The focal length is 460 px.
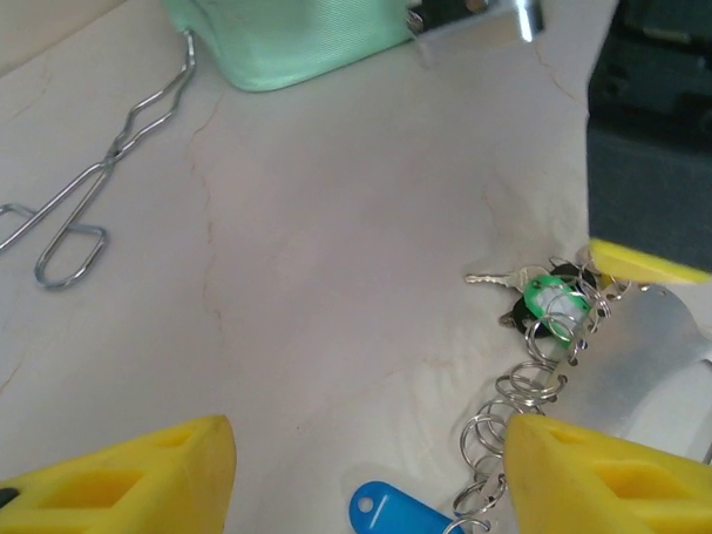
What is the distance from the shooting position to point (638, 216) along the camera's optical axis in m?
0.128

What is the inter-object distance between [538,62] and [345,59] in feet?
0.472

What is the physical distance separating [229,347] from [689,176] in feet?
0.659

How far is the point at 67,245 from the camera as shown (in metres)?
0.287

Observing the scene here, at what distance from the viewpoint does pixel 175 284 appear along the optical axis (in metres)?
0.260

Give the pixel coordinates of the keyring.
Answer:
(653, 350)

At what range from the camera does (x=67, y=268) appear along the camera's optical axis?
27.7 cm

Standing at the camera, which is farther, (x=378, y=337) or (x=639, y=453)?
(x=378, y=337)

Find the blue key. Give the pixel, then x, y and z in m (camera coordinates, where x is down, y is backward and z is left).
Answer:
(395, 520), at (0.099, -0.179, -0.016)

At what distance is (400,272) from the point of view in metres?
0.247

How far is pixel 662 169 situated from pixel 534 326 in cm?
11.4

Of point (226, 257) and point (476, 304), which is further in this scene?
point (226, 257)

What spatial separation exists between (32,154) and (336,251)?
25.9cm

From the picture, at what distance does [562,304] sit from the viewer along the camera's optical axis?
0.715 ft

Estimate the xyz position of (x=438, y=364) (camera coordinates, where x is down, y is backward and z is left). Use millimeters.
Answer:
(46, -216, -38)

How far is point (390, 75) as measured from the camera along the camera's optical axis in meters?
0.348

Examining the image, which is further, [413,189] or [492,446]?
[413,189]

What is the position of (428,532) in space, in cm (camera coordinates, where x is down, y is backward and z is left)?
(10.1, -17.5, -2.8)

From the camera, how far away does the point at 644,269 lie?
0.140m
